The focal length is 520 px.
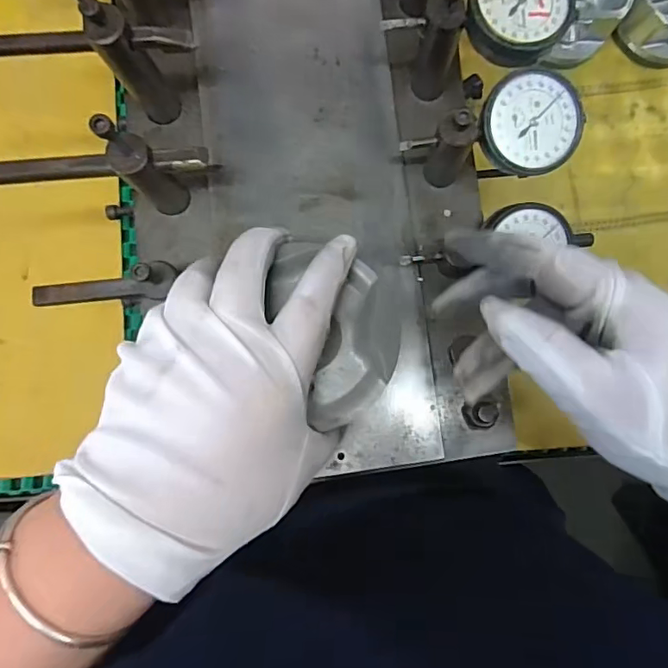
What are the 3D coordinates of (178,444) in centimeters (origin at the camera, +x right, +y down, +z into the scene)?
(-5.9, 4.3, 21.0)

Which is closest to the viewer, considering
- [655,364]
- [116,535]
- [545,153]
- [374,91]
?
[655,364]

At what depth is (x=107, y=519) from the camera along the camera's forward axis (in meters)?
0.202

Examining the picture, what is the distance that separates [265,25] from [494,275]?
237mm

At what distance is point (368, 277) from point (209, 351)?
0.289ft

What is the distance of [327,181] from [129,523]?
0.220 metres

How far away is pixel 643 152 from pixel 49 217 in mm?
566

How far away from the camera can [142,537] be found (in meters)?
0.202

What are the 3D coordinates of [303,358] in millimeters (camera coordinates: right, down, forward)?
(-12, 10, 229)

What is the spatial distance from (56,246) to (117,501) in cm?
36.2

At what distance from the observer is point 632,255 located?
18.18 inches

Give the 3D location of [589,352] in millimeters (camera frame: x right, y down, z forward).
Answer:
(97, 7, 187)

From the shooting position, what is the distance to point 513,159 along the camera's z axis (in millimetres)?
269

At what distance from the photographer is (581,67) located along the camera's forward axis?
49.1 cm

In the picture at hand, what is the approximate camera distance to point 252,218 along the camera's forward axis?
12.82 inches

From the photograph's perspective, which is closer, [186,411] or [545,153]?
[186,411]

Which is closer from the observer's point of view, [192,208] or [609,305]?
[609,305]

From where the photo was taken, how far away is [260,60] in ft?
1.101

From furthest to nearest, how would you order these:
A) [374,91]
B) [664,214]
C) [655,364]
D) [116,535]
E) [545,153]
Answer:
[664,214] → [374,91] → [545,153] → [116,535] → [655,364]

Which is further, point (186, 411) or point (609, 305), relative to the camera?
point (186, 411)

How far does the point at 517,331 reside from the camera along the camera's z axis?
196 millimetres

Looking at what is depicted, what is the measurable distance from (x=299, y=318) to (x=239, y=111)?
6.92 inches

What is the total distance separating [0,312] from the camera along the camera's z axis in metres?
0.482
